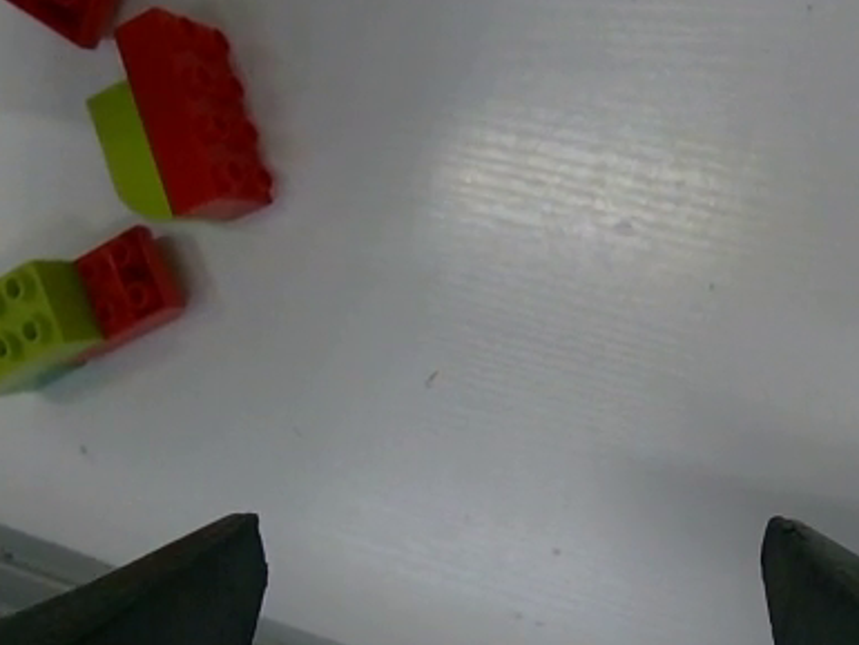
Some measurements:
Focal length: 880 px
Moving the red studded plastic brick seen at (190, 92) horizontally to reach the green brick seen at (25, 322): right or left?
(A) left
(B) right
(A) left
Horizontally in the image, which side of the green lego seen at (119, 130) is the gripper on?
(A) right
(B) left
(A) right
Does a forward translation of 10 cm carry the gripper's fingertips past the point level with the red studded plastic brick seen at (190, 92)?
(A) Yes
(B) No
(B) No
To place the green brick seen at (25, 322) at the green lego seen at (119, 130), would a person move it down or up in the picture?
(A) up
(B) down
(A) up
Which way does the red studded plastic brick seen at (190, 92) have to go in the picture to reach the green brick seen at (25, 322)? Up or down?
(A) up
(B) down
(B) down
